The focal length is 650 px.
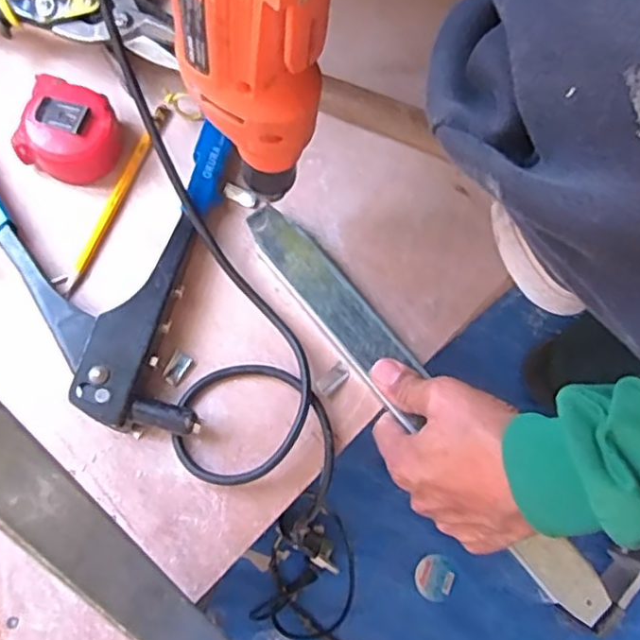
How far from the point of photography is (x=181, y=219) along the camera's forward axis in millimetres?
462

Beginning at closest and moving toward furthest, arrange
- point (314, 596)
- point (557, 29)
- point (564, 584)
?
point (557, 29) < point (564, 584) < point (314, 596)

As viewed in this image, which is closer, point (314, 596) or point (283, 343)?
point (283, 343)

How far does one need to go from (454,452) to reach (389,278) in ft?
0.521

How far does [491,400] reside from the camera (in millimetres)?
380

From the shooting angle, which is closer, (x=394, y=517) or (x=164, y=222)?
(x=164, y=222)

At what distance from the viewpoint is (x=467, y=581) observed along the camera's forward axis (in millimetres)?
1014

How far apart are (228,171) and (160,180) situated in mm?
50

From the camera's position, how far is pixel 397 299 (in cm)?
48.2

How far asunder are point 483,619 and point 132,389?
810 mm

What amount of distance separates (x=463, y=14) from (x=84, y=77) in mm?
360

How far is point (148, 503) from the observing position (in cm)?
42.6

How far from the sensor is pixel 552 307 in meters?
0.477

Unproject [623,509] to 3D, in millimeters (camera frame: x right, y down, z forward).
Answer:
(141, 88, 297)

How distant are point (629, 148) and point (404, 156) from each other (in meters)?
0.385

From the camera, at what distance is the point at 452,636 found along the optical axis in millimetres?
979

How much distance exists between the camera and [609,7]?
152 millimetres

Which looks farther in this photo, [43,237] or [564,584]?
[43,237]

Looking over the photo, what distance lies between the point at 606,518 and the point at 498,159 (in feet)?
0.669

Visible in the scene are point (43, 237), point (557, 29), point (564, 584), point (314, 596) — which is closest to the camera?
point (557, 29)

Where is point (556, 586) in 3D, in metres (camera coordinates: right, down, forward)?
(0.158, 0.178, 0.427)

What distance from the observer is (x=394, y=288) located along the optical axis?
1.592 ft

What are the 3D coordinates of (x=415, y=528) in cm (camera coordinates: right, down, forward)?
(15.2, 33.1, 102.2)
